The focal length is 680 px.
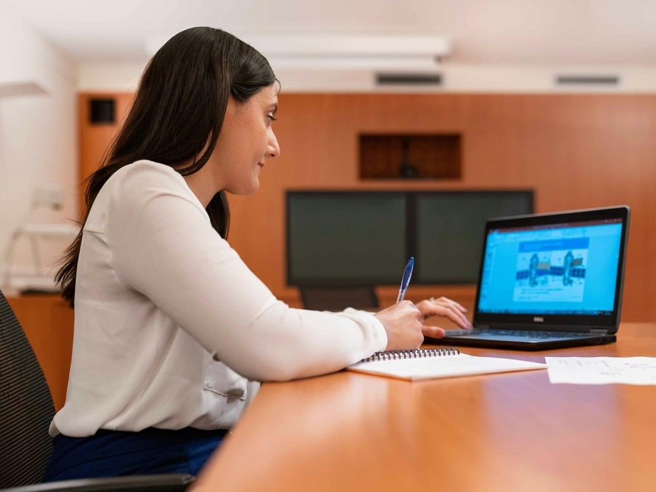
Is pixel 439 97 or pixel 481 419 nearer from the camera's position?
pixel 481 419

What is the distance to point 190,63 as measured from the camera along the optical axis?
3.48ft

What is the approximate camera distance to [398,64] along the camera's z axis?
16.8ft

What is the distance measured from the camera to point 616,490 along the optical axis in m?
0.43

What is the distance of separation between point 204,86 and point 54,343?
98.3 inches

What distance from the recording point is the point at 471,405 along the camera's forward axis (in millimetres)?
693

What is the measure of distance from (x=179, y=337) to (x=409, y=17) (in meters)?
3.98

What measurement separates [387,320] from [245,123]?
393 millimetres

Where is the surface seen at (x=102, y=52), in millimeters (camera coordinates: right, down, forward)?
(-1661, -1423, 5093)

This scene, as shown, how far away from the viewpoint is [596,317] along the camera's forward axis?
4.45 feet

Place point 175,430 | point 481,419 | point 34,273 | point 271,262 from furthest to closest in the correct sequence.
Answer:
point 271,262 > point 34,273 > point 175,430 > point 481,419

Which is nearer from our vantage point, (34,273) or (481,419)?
(481,419)

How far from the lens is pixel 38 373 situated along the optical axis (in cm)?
109

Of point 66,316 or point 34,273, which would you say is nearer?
point 66,316

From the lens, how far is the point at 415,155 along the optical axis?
5702 mm

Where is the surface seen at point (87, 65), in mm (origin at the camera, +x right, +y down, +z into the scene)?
(-1860, -1396, 5359)

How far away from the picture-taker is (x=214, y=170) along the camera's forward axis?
113cm

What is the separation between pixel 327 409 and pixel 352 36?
4540 mm

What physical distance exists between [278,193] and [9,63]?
6.62ft

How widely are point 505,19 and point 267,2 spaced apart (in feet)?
5.08

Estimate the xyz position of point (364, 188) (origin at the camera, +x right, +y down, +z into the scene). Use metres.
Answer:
(0.28, -0.45, 5.33)

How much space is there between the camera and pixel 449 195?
5.34 meters

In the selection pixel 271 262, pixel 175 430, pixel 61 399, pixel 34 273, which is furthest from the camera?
pixel 271 262
